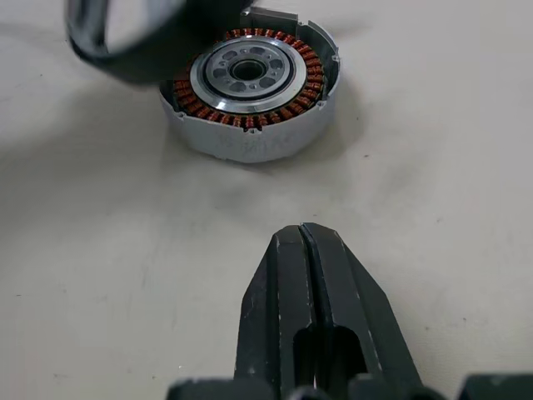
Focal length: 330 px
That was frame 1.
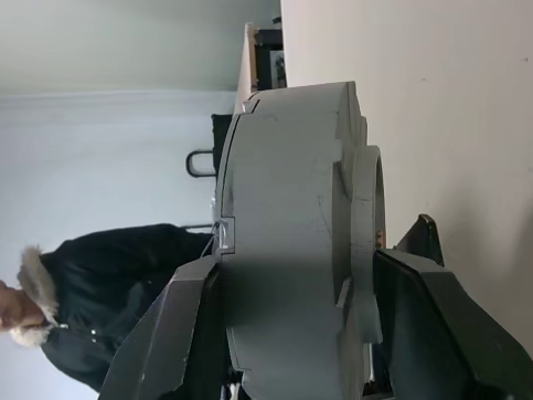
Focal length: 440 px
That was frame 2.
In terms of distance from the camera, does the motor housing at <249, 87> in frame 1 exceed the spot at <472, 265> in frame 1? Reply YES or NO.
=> YES
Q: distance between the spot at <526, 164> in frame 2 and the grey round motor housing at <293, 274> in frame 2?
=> The distance from the spot at <526, 164> in frame 2 to the grey round motor housing at <293, 274> in frame 2 is 13 centimetres.
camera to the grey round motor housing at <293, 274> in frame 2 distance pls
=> Judging by eye, the grey round motor housing at <293, 274> in frame 2 is 9 centimetres from the camera.
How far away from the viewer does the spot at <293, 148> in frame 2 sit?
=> The spot at <293, 148> in frame 2 is at a depth of 9 centimetres.
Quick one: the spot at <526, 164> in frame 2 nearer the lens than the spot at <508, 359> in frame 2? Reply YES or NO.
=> NO
